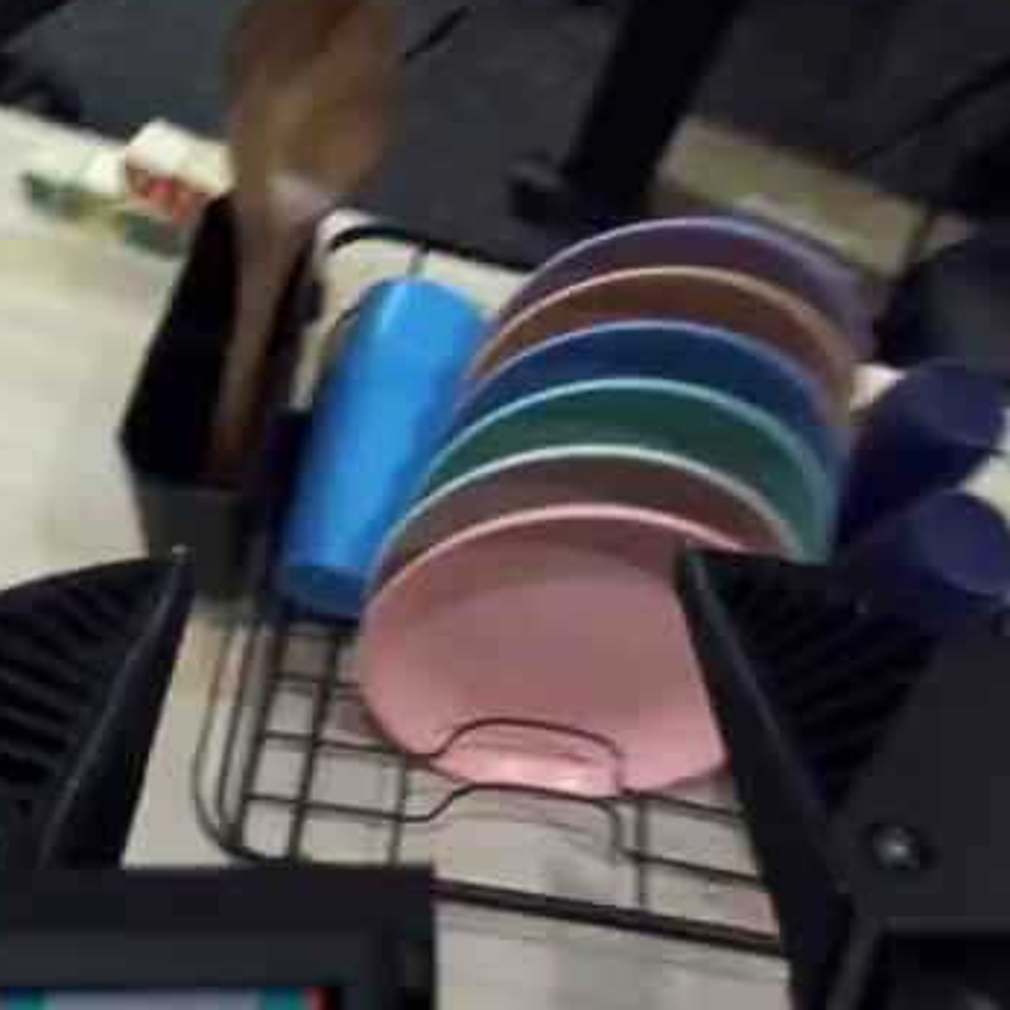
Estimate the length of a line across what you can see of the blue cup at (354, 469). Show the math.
Physical size ≈ 16.3 cm
Edges: (296, 603), (435, 285)
Apparent size = √((435 − 296)² + (603 − 285)²) = 347 px
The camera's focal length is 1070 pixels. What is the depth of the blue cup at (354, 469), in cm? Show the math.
Distance = focal length × physical size ÷ apparent size = 1070 × 16.3 ÷ 347 = 50.3 cm
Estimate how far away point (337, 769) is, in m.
0.476
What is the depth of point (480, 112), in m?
2.096
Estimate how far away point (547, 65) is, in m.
2.213
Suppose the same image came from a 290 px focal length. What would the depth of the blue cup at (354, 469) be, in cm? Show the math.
Distance = focal length × physical size ÷ apparent size = 290 × 16.3 ÷ 347 = 13.6 cm
